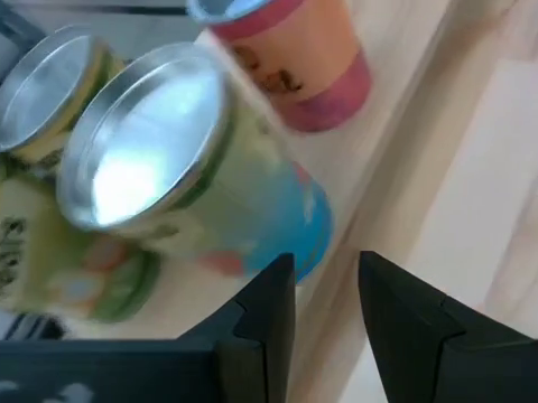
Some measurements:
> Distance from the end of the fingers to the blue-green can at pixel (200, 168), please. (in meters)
The fingertips are 0.047 meters from the blue-green can at pixel (200, 168).
